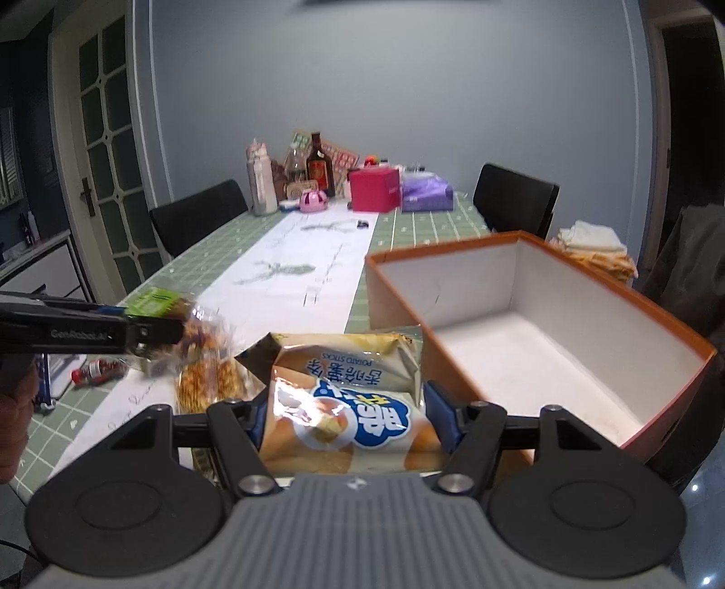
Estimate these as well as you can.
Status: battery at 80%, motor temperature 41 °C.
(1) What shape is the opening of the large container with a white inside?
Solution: The opening is rectangular.
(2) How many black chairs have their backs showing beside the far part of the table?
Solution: There are two black chairs.
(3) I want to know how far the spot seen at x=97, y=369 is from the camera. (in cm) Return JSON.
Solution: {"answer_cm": 36.4}
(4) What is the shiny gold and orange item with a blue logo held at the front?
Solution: It is a snack packet.
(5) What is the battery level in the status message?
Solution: 80%
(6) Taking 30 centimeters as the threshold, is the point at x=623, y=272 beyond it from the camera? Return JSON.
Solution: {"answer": true}
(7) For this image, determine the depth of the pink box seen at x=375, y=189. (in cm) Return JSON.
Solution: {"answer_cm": 93.3}
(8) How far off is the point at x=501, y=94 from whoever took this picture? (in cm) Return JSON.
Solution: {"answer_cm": 98.0}
